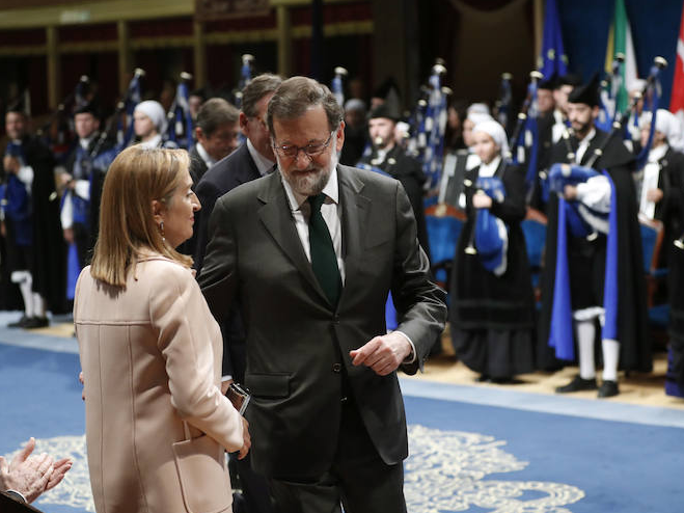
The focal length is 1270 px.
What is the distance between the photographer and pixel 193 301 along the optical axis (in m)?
2.67

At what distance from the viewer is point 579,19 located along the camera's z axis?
1161 cm

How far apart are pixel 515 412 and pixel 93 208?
3.98 meters

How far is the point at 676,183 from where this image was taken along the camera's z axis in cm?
736

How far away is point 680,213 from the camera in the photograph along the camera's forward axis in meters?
7.36

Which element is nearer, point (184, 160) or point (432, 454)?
point (184, 160)

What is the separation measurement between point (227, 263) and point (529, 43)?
1002 centimetres

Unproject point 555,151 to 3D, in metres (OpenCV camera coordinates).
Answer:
(1.30, -0.64, 7.72)

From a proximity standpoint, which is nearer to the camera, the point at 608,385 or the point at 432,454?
the point at 432,454

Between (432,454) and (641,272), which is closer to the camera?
(432,454)

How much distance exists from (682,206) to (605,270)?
0.60m

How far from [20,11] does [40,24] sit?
361 mm

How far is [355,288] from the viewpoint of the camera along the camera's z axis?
3.02 metres

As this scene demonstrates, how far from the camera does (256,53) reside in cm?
1669

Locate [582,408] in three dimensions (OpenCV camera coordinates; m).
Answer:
(1.36, 0.86, 7.15)

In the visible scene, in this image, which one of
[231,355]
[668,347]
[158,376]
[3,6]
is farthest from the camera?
[3,6]

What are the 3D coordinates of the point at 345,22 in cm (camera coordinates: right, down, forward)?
(4, -276, 1500)

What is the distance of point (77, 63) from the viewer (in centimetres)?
1869

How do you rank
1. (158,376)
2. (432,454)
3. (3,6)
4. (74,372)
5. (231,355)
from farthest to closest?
(3,6) → (74,372) → (432,454) → (231,355) → (158,376)

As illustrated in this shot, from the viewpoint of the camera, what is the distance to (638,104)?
844 cm

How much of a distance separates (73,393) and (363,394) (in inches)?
209

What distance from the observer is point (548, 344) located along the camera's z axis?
7.86 m

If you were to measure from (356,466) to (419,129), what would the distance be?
734 cm
